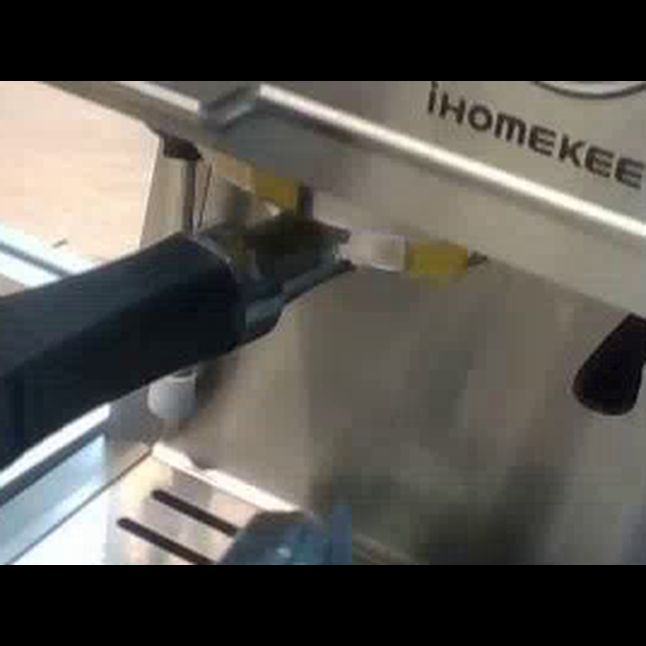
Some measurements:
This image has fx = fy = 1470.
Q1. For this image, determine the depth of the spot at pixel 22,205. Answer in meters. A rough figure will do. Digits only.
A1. 0.71

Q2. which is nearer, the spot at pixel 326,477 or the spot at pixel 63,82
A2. spot at pixel 63,82

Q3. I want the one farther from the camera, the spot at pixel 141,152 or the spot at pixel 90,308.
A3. spot at pixel 141,152

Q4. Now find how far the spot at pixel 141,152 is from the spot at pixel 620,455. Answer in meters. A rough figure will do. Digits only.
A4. 0.44

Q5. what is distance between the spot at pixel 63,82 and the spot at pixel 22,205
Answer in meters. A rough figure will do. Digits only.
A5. 0.44

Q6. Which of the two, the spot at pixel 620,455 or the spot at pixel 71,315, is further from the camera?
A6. spot at pixel 620,455

